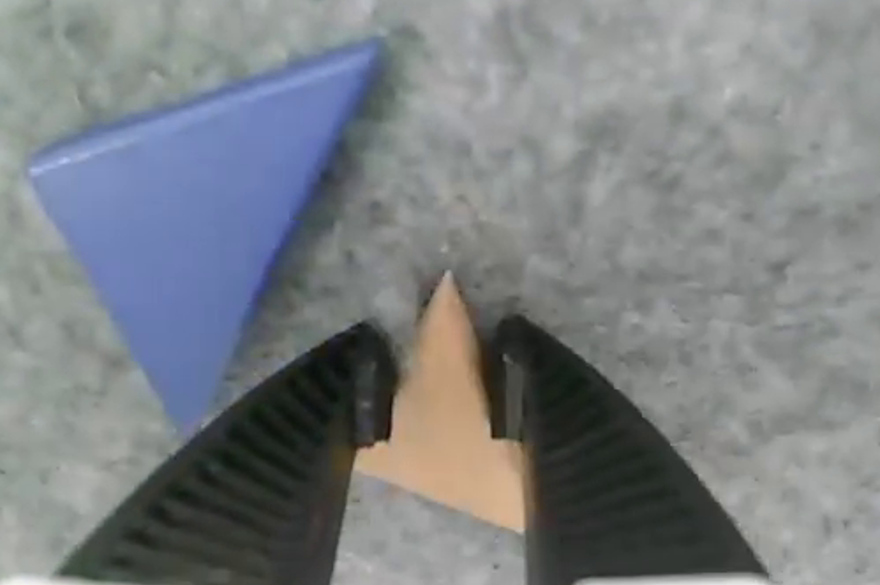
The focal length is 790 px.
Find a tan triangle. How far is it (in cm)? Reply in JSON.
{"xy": [445, 413], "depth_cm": 12.1}
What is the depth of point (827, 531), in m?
0.13
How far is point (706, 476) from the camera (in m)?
0.13
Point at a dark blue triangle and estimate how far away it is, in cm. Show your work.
Location: (198, 210)
Edge pixels: (81, 135), (287, 237)
Size in pixels = sqrt((287 - 81)**2 + (237 - 135)**2) = 230 px
True size ~ 2.9 cm
Distance from the camera = focal length * true size / size in pixels = 790 * 2.9 / 230 = 10.0 cm
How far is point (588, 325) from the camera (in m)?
0.12
